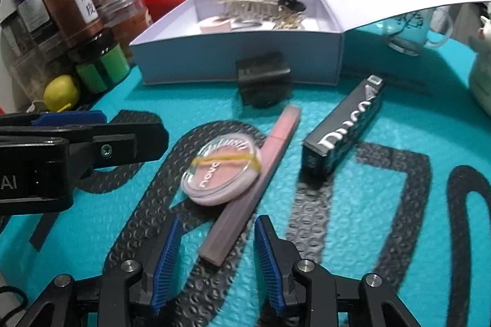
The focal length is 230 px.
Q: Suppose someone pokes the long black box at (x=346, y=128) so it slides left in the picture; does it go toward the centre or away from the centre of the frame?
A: toward the centre
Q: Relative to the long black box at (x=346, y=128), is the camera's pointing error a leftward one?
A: yes
